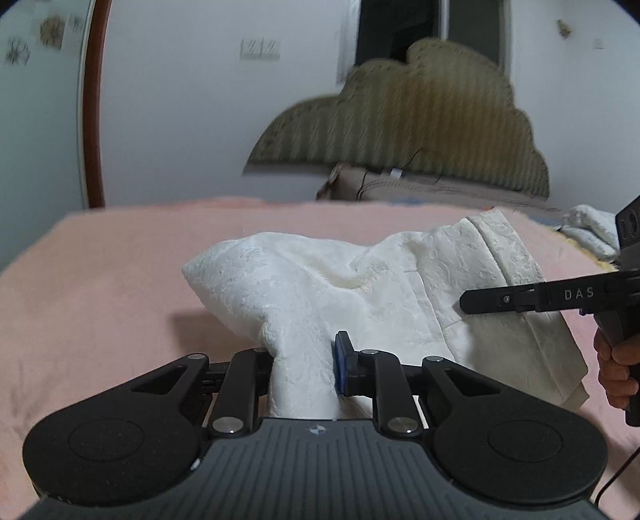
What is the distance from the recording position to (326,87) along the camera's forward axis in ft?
4.106

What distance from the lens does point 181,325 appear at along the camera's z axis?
0.258 metres

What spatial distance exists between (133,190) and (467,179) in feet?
6.127

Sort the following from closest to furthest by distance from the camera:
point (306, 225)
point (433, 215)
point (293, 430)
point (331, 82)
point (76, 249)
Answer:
point (293, 430)
point (76, 249)
point (306, 225)
point (433, 215)
point (331, 82)

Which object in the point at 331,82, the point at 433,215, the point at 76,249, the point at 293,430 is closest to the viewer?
the point at 293,430

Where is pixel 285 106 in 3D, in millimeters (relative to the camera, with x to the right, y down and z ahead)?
(-141, -780, 1257)

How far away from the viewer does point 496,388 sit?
72 millimetres

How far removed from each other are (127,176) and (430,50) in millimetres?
1706

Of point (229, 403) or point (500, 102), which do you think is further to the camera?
point (500, 102)

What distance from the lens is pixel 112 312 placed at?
249mm

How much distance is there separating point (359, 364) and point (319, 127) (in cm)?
137.8

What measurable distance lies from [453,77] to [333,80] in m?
0.687

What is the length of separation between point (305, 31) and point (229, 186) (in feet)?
2.874

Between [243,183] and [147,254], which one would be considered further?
[243,183]

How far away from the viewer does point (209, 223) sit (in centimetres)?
47.0

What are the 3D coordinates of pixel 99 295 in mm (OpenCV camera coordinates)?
(-236, 27, 266)

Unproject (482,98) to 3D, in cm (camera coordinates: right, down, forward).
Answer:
(99.3, -102.3, 134.4)

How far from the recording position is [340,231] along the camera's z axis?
1.672 ft

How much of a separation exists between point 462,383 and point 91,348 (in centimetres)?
27.4

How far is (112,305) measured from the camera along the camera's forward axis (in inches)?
10.15

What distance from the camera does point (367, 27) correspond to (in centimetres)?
115.9

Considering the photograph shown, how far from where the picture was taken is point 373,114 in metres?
1.303
